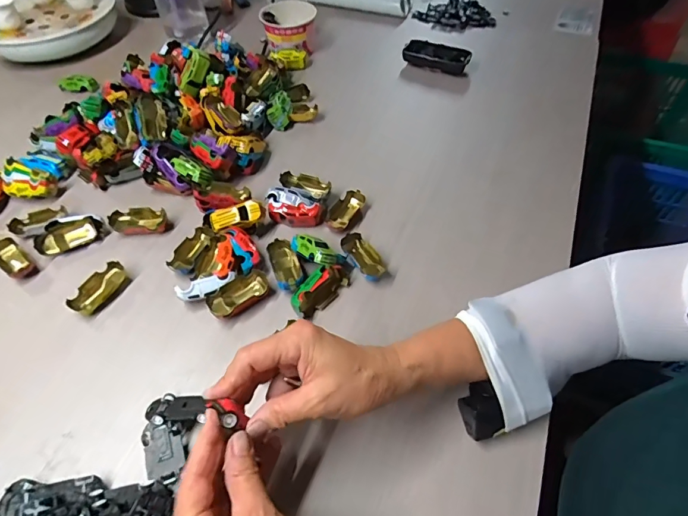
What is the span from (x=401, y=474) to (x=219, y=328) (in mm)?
223

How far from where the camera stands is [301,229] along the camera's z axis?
0.520 metres

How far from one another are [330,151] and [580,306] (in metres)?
0.480

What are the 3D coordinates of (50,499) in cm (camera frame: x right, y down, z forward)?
(-22.4, 18.4, 32.4)

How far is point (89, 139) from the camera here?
0.563 meters

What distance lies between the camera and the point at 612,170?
97.9 cm

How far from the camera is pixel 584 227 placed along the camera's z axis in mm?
1082

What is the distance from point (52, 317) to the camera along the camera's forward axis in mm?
455

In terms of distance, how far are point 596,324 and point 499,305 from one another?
0.081m

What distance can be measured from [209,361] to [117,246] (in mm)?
203

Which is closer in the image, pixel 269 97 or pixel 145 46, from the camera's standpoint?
pixel 269 97

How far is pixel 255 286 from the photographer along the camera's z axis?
1.510ft

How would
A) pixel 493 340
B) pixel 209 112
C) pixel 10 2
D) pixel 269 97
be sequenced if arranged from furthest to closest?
pixel 10 2 > pixel 269 97 > pixel 209 112 > pixel 493 340

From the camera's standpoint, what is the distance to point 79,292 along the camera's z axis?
0.452 metres

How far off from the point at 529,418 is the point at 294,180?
1.227 ft

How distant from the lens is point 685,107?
1209 millimetres

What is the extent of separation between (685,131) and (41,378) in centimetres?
170.8

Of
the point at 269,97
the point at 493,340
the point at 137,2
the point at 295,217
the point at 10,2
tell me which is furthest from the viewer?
the point at 137,2

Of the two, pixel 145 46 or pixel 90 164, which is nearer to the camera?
pixel 90 164

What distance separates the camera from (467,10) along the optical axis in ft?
2.556

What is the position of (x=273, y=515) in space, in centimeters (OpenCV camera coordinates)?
(-4.3, 15.7, 25.8)

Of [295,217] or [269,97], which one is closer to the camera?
[295,217]

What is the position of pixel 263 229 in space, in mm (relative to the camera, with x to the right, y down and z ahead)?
(-101, -36, 529)
